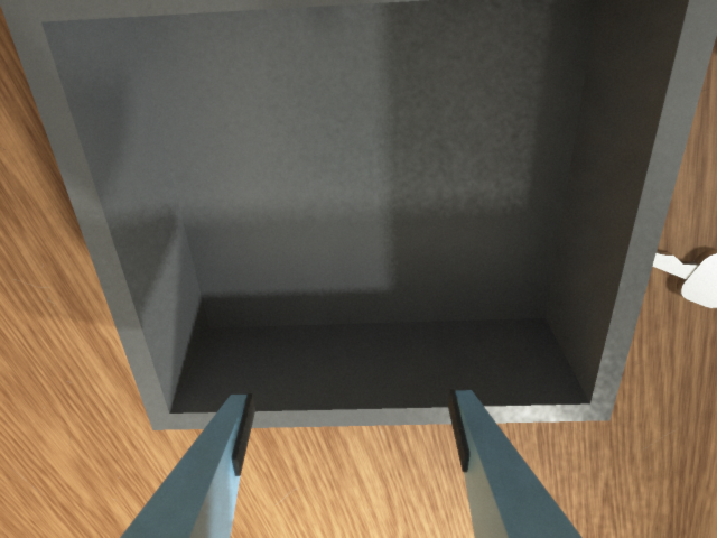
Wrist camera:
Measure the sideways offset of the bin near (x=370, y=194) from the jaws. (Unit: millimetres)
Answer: 7 millimeters right
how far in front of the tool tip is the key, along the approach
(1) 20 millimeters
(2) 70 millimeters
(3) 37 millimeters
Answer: 2
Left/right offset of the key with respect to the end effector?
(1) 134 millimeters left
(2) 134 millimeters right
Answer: 2
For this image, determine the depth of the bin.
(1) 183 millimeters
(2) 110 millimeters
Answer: 1
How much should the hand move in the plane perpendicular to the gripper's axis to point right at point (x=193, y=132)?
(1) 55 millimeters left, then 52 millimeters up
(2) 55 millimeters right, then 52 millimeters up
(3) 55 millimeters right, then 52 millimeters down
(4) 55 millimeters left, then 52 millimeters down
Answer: 1
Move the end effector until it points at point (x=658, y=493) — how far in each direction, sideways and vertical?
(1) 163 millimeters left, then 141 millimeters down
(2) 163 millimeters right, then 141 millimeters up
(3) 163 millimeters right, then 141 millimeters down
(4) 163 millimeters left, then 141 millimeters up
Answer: 3
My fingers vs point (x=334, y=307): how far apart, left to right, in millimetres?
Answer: 8 millimeters left
